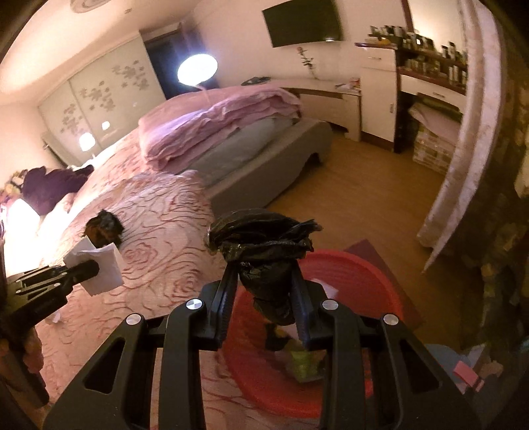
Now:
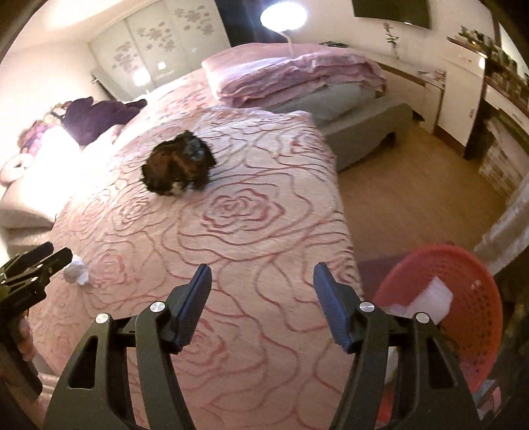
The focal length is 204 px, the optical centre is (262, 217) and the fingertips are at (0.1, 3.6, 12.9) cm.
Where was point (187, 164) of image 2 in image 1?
[106, 233]
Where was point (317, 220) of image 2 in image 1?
[173, 255]
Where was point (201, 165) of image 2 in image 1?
[114, 232]
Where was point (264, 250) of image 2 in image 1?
[146, 279]
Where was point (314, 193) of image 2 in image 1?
[175, 238]
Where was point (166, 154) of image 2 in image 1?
[94, 227]
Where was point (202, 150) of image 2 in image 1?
[113, 221]
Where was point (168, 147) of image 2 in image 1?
[94, 222]
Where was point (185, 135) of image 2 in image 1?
[101, 213]
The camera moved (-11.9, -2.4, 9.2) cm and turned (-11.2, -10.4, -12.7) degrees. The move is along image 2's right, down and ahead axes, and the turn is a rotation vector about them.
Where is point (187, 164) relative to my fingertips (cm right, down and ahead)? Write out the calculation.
Match in image 1: (106, 233)
Lens distortion: too large to triangulate
Depth by eye ≈ 21.6 cm
Right of the camera ≈ -8.6 cm
Down from the camera ≈ -6.0 cm
From the fingertips = (right, down, depth) − fingertips = (-8.6, -6.0, 21.6) − (0.1, 3.6, 12.9) = (-8.7, -9.6, 8.7) cm
Between the fingers? no
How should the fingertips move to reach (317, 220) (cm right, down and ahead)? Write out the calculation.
Match in image 1: (173, 255)
Lens distortion: too large to triangulate
Depth by eye ≈ 17.3 cm
Right of the camera = (x − centre x) × depth ÷ focal length = (317 − 262) × 17.3 ÷ 204 = 4.7 cm
Down from the camera = (y − centre y) × depth ÷ focal length = (220 − 217) × 17.3 ÷ 204 = 0.3 cm
From the fingertips = (right, down, depth) − fingertips = (4.7, 0.3, 17.3) − (0.1, 3.6, 12.9) = (4.6, -3.3, 4.4) cm
Between the fingers? no
